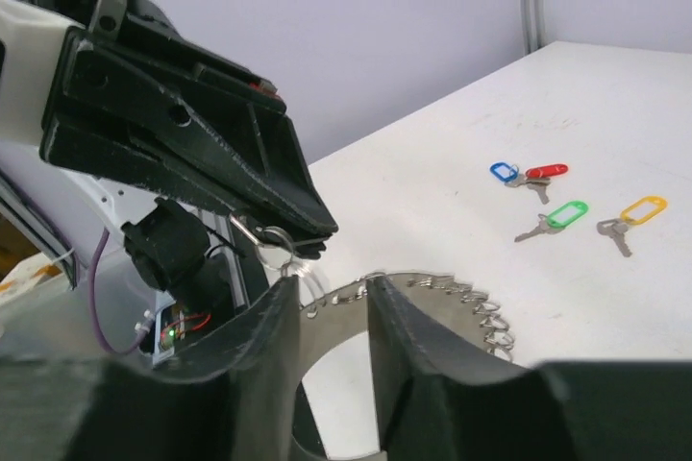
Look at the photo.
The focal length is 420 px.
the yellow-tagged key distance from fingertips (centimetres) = 42
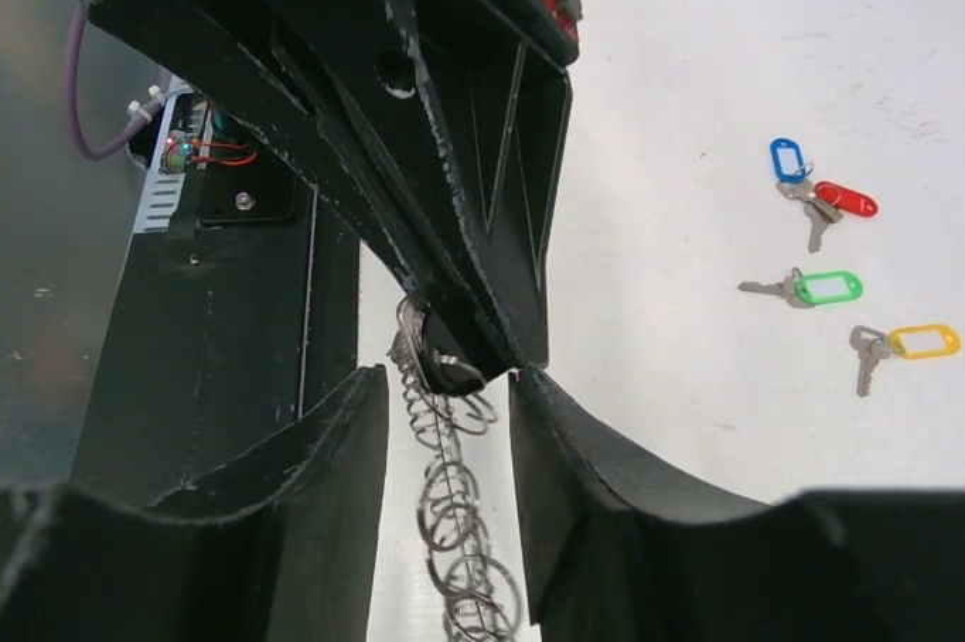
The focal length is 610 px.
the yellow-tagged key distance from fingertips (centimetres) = 42
